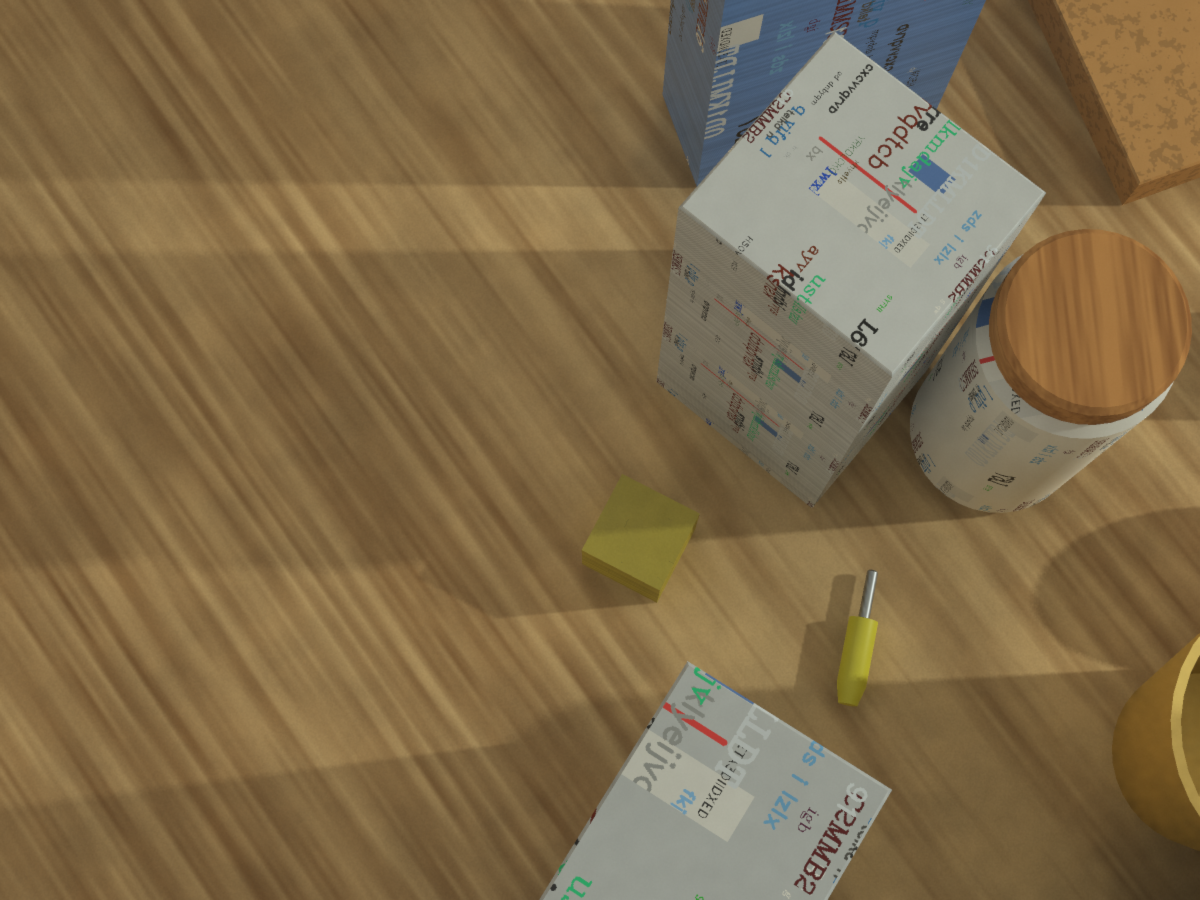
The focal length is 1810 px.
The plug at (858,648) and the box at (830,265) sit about 193 millimetres from each other.
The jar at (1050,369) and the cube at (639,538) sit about 163 millimetres from each other.
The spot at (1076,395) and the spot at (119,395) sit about 345 millimetres from each other.
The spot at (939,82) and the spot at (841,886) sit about 289 millimetres from each other.
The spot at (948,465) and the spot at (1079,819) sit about 132 millimetres from each other.
